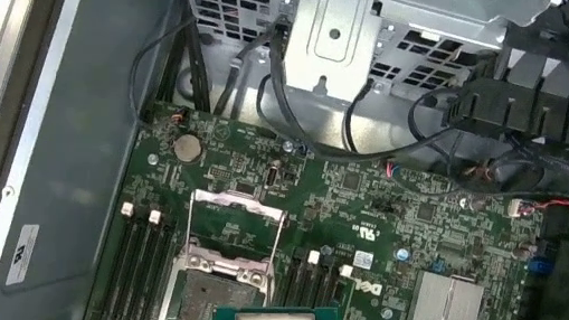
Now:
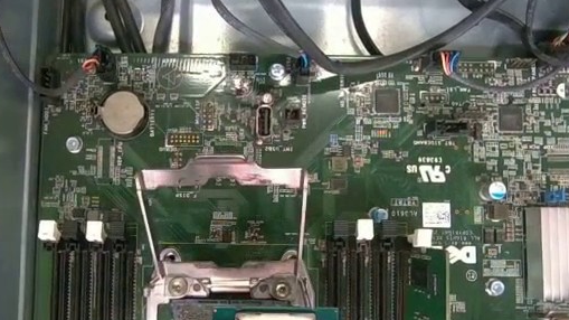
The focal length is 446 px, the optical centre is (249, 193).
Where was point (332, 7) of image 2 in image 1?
[335, 111]
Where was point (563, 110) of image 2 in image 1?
[460, 215]
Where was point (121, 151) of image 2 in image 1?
[180, 170]
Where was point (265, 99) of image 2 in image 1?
[275, 163]
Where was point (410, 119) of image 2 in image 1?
[363, 196]
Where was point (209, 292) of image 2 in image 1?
[212, 270]
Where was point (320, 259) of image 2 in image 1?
[284, 268]
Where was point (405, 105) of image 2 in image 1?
[362, 187]
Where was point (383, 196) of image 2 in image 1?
[333, 240]
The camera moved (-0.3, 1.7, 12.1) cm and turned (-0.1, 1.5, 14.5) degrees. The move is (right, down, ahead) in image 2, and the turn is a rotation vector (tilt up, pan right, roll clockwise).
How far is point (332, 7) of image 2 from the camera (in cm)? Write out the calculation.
Same point in image 1: (335, 111)
Lens distortion: small
With the camera's turn undone = (335, 111) rotated by (0.1, -1.5, -14.5) degrees = (300, 93)
Shift in y = 93 − 7 = 86 px
Pixels from centre = 93 − 193 = -100 px
Depth = (focal length × move down − pixels from centre × move ahead) ÷ shift = (446 × 1.7 − (-100) × 12.1) ÷ 86 = (758.2 − (-1210)) ÷ 86 = 1968.2 ÷ 86 = 22.9 cm
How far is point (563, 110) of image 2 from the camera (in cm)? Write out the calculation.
Same point in image 1: (460, 215)
Lens distortion: small
With the camera's turn undone = (460, 215) rotated by (0.1, -1.5, -14.5) degrees = (445, 163)
Shift in x = 445 − 563 = -118 px
Pixels from centre = 445 − 249 = 196 px
Depth = (focal length × move right − pixels from centre × move ahead) ÷ shift = (446 × (-0.3) − 196 × 12.1) ÷ (-118) = (-133.8 − 2371.6) ÷ (-118) = -2505.4 ÷ (-118) = 21.2 cm
